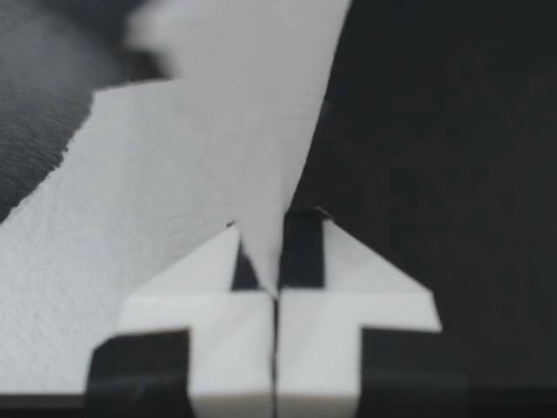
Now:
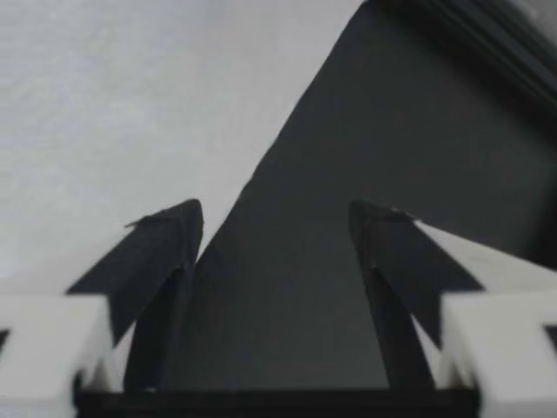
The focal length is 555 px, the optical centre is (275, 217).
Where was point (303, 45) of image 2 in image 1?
out of view
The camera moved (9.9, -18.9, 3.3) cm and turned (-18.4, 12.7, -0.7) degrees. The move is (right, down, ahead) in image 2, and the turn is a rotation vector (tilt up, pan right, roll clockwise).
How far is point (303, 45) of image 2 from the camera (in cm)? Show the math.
Same point in image 1: out of view, so can't triangulate
Depth ≈ 25.2 cm
